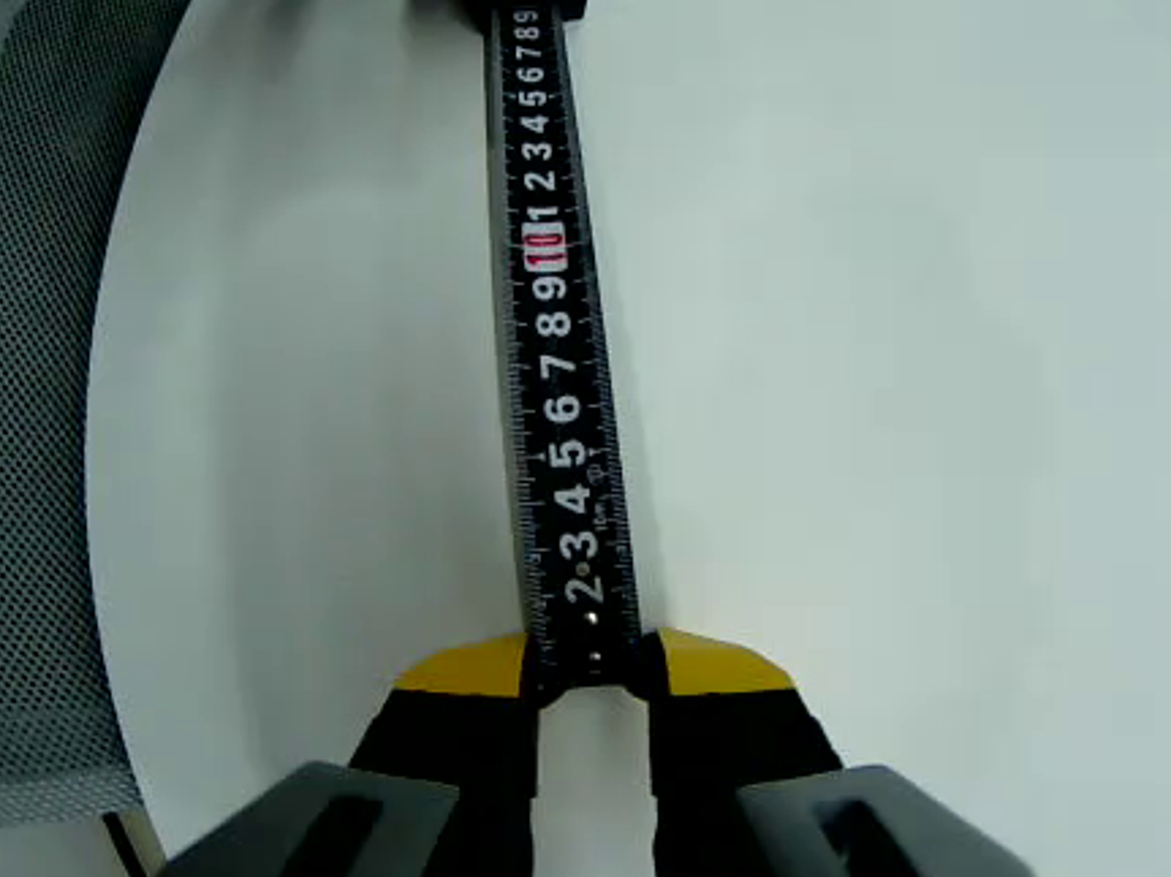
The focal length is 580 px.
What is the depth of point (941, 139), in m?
0.156
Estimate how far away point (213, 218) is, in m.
0.159
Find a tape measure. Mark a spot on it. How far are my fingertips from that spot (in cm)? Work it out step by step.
Where the fingertips would meet: pixel (617, 627), depth ≈ 12.5 cm
Tape measure: pixel (569, 487), depth ≈ 11.9 cm
Ahead = object depth − fingertip depth = 11.9 − 12.5 = -0.6 cm
Right of the fingertips ≈ -1.1 cm
Down from the fingertips ≈ -3.6 cm
Total distance = √(ahead² + right² + down²) = √((-0.6)² + (-1.1)² + (-3.6)²) = 3.8 cm
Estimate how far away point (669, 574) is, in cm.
12.9
